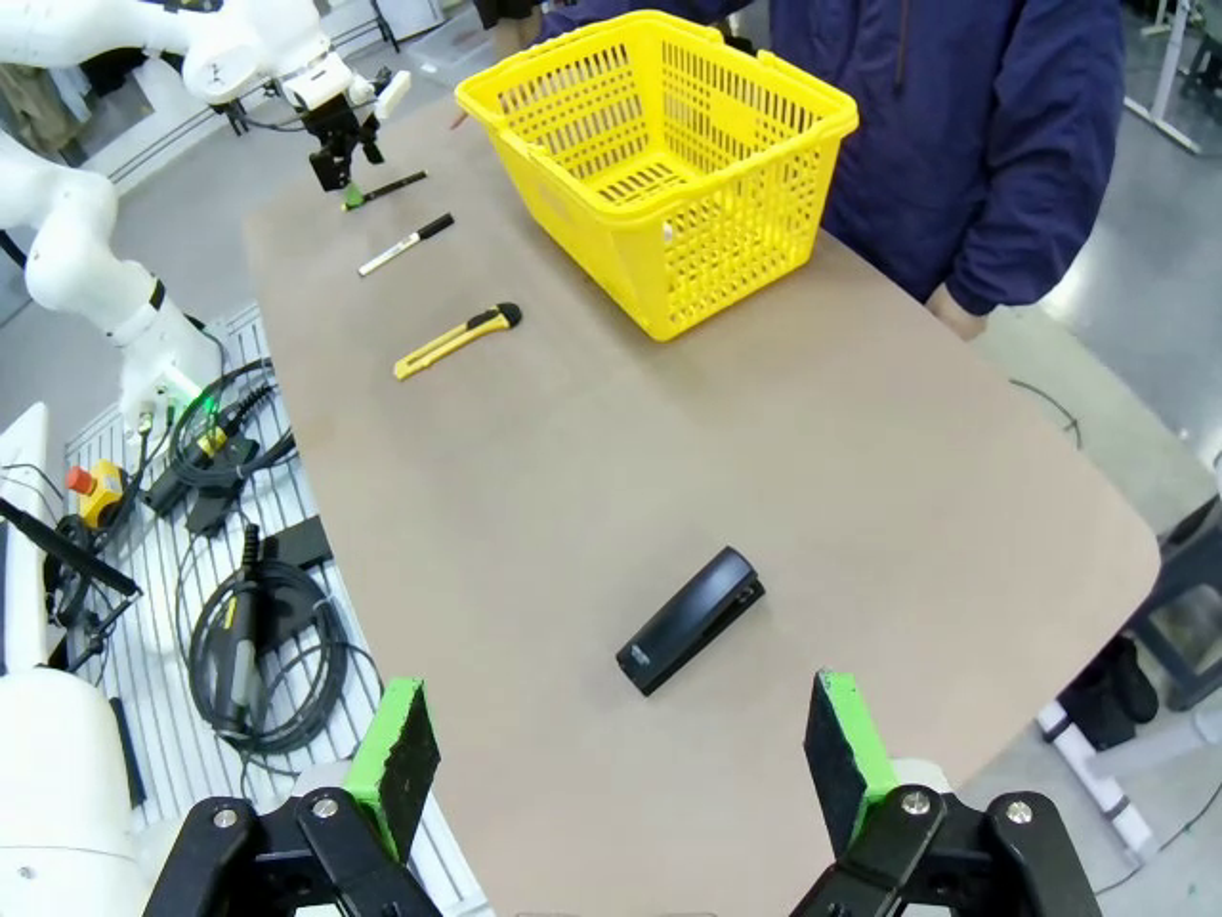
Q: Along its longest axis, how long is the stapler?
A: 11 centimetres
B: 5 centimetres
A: A
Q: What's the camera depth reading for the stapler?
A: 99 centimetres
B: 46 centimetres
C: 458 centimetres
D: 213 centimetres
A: B
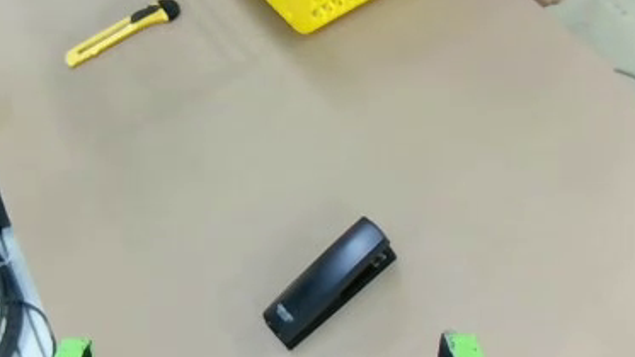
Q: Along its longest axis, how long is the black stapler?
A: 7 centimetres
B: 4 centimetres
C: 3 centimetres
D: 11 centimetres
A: D
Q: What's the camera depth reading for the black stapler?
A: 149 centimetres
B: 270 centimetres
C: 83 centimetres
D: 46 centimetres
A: D
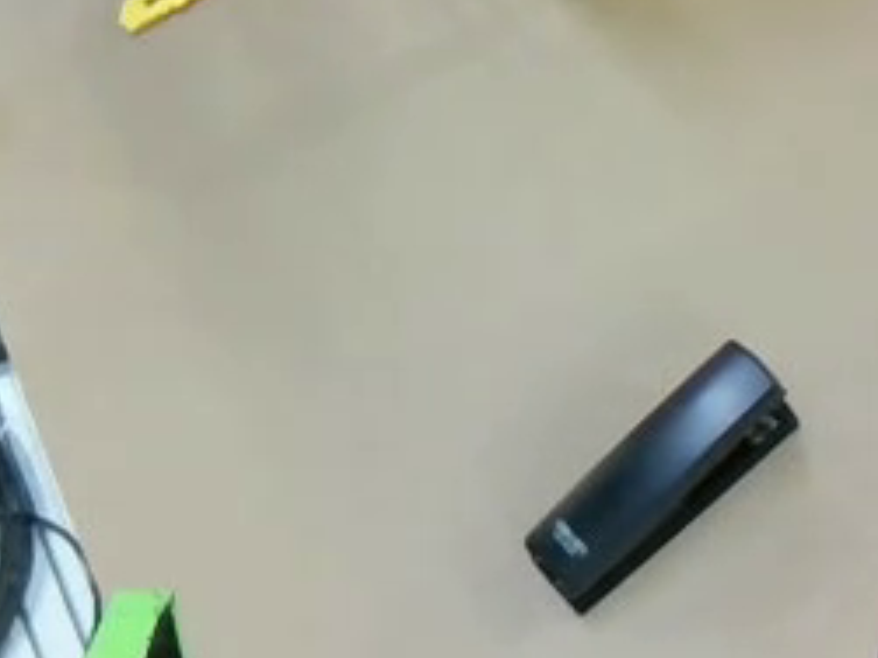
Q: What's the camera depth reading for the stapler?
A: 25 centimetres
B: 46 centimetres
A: B
